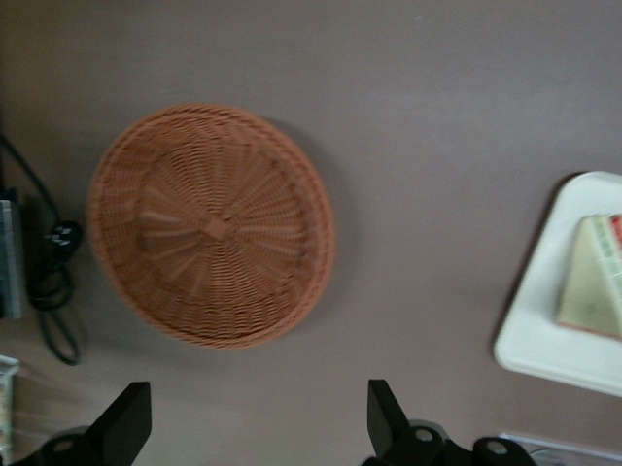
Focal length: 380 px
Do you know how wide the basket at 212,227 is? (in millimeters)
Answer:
Just about 286 mm.
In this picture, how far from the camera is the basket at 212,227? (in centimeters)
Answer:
The camera is 46.0 cm from the basket at 212,227.
